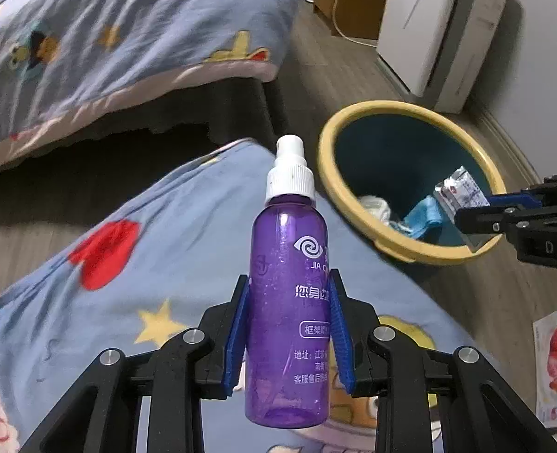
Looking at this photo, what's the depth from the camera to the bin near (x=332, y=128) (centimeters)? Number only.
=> 33.2
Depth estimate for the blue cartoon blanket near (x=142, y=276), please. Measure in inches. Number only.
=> 10.1
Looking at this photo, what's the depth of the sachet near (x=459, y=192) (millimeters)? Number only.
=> 170
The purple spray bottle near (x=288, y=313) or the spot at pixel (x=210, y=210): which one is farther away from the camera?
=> spot at pixel (x=210, y=210)
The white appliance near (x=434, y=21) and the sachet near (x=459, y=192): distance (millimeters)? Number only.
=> 767
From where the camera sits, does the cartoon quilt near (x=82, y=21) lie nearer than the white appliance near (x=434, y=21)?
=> yes
